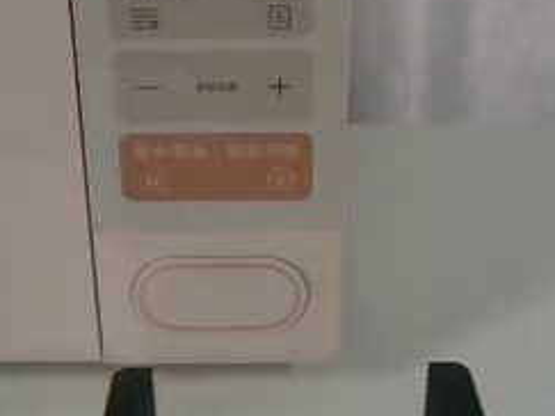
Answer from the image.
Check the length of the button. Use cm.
Approximately 5.7 cm.
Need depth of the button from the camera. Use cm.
Maybe 29.1 cm.
